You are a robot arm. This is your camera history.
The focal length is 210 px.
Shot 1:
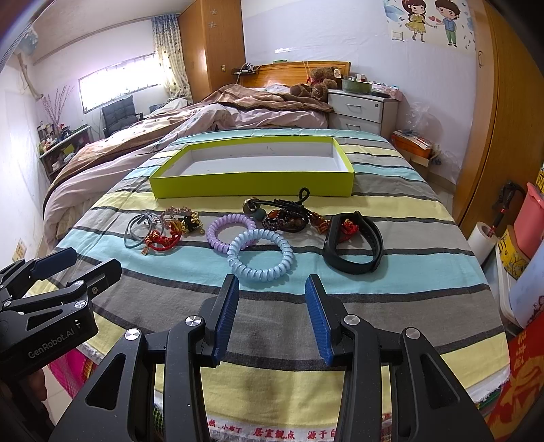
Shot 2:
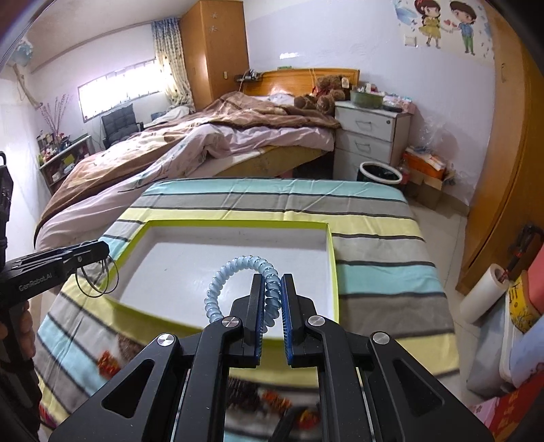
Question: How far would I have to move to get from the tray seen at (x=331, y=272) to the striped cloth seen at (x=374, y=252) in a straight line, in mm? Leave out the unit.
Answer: 86

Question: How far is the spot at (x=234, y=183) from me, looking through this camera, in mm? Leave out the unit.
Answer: 425

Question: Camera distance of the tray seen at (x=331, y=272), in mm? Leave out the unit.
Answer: 214

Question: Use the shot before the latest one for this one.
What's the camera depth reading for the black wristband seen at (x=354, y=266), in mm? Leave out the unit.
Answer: 156

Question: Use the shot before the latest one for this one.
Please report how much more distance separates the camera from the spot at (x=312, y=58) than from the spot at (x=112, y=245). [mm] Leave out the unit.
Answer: 1284

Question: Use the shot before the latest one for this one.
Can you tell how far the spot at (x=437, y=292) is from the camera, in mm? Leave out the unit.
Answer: 131

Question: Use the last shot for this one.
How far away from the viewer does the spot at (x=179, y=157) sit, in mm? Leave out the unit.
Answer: 698

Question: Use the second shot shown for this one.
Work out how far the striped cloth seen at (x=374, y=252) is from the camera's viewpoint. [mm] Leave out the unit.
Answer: 255

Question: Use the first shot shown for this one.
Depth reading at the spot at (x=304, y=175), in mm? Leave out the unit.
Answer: 235

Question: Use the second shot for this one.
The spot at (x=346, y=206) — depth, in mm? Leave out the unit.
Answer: 335

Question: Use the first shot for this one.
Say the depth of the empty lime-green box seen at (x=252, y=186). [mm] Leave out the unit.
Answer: 252

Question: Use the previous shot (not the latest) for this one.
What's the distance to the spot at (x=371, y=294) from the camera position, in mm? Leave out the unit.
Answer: 143

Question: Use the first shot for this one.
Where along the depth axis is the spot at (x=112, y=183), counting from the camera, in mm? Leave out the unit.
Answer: 592

